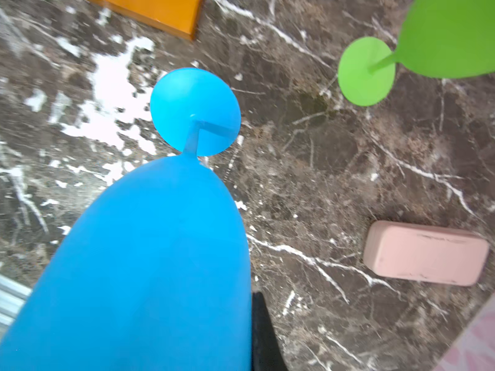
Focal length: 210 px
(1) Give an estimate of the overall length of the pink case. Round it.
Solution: 17 cm
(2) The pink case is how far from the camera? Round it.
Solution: 28 cm
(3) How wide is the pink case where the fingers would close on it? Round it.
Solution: 7 cm
